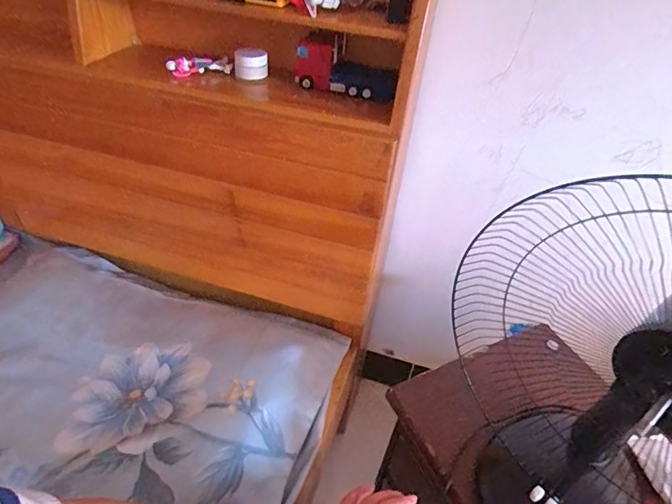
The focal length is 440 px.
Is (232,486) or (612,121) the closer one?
(232,486)

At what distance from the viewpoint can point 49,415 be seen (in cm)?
64.8

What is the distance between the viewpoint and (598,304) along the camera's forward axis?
1.371ft

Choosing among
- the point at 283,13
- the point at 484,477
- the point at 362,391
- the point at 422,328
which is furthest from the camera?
the point at 362,391

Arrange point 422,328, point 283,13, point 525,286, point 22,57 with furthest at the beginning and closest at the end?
point 422,328 > point 22,57 > point 283,13 > point 525,286

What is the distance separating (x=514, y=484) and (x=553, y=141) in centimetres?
52.3

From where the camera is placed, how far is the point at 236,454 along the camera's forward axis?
62.1 cm

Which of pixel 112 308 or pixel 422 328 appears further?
pixel 422 328

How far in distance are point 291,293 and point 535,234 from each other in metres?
0.490

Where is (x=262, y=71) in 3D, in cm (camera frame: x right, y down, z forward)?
(-11.9, -29.1, 71.0)

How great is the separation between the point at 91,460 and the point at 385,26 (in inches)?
28.84

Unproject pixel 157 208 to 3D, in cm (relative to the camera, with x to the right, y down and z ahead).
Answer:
(-32.3, -7.8, 78.9)

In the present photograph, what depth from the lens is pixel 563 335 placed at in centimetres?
46.1

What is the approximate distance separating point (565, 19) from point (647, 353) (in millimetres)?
483

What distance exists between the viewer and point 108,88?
0.747 m

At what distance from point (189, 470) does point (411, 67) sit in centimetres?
61.8

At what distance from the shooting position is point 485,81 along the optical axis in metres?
0.703

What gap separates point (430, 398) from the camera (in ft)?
2.162

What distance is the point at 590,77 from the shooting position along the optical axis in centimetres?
66.3

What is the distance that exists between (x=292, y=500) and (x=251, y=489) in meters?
0.074

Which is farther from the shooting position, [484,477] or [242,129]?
[242,129]

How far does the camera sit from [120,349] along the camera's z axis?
740mm

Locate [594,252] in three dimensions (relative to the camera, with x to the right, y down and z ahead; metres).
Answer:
(0.230, 0.000, 0.394)
